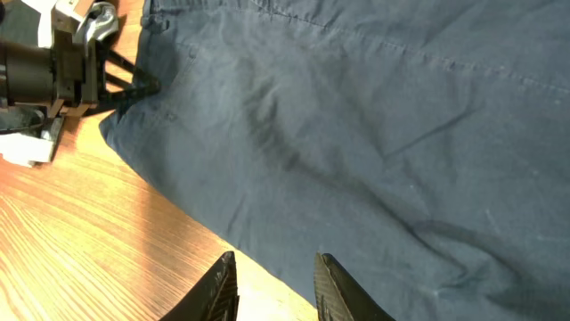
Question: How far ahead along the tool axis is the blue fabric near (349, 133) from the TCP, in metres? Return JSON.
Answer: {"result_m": 0.16}

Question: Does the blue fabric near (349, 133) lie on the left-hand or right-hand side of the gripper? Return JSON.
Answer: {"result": "right"}

